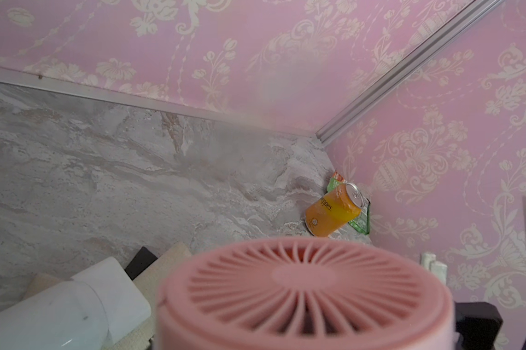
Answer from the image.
In the real world, the longest dimension of the orange can is about 0.122 meters.
To grasp the orange can, the gripper must open about 0.063 meters.
The distance from the camera to the orange can is 0.582 meters.
